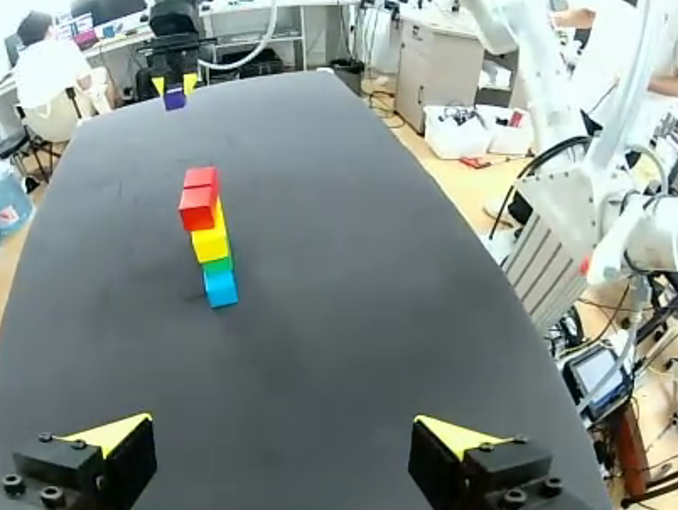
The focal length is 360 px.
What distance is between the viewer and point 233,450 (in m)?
0.272

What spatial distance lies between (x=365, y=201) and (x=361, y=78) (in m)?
2.350

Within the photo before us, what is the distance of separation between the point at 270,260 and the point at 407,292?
0.547ft

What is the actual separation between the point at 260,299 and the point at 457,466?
0.329 metres

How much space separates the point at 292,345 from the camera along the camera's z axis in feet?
1.150

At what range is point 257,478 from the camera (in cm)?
25.7

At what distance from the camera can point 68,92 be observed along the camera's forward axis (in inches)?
54.93

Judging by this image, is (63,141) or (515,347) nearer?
(515,347)

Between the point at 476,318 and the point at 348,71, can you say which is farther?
the point at 348,71

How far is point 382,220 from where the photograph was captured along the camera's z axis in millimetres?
486

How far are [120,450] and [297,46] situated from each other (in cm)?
312.2

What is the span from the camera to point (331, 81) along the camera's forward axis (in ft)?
2.725

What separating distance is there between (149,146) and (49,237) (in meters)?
0.270

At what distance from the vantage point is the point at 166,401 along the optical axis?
0.294 meters

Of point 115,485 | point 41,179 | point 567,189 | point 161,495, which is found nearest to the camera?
point 115,485

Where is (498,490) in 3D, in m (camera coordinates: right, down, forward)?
(0.041, 0.053, 0.065)

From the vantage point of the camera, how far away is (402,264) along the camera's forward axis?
434 millimetres

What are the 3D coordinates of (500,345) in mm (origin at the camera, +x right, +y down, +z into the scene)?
(187, 96, 367)

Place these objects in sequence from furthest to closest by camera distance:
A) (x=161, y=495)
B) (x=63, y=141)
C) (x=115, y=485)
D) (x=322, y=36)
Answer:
1. (x=322, y=36)
2. (x=63, y=141)
3. (x=161, y=495)
4. (x=115, y=485)

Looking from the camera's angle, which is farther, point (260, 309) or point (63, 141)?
point (63, 141)

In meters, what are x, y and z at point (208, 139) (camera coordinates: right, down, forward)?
(-0.239, -0.225, 0.618)

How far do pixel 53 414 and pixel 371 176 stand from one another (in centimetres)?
54.4

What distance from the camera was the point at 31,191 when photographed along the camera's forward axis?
179.9cm
